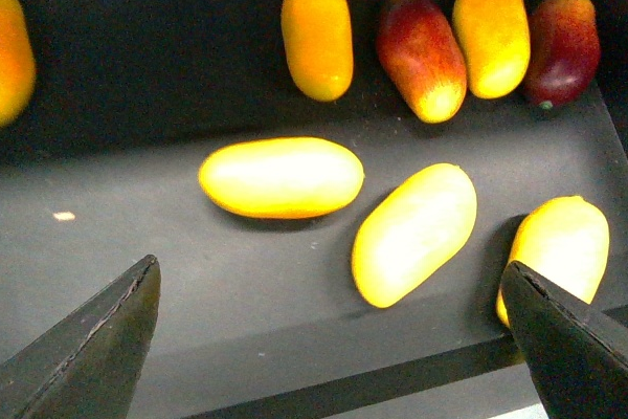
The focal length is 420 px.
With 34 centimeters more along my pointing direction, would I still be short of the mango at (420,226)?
No.

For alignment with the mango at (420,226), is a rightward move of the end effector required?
Yes.

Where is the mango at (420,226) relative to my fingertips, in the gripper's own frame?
Right: 7.7 centimeters, down: 10.3 centimeters, forward: 15.8 centimeters.

